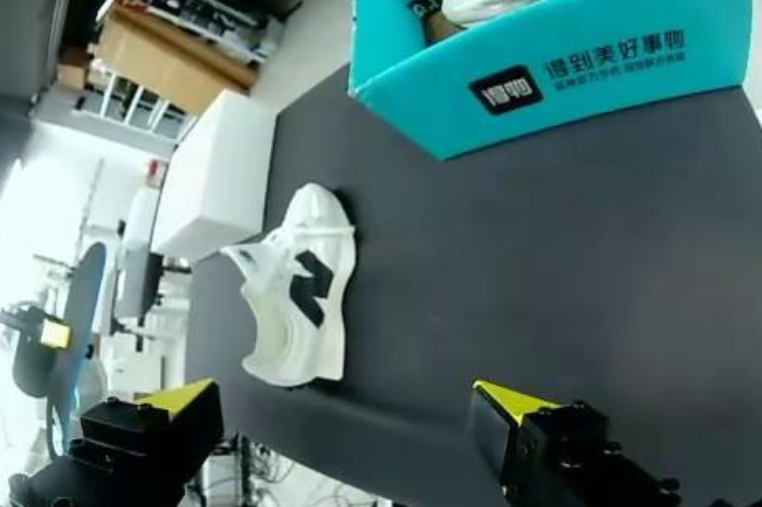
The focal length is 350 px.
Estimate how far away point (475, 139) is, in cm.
34.8
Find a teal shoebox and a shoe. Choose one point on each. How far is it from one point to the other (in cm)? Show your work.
Teal shoebox: at (615, 63), depth ≈ 19.1 cm
Shoe: at (300, 270), depth ≈ 44.4 cm
Difference across the image ≈ 33.4 cm
Depth difference = 44.4 − 19.1 = 25.3 cm
Total distance = √(difference across the image² + depth difference²) = √(33.4² + 25.3²) = 41.9 cm
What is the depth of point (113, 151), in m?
3.918
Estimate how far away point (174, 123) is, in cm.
449.5
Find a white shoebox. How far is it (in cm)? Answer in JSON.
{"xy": [210, 208], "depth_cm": 60.6}
